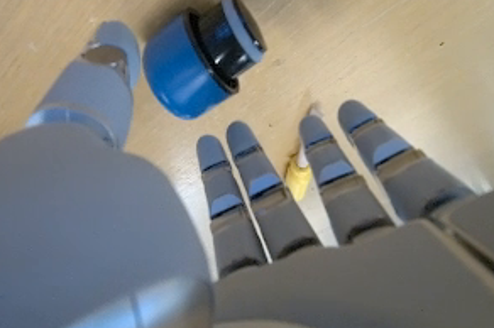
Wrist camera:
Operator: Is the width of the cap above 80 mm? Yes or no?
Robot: no
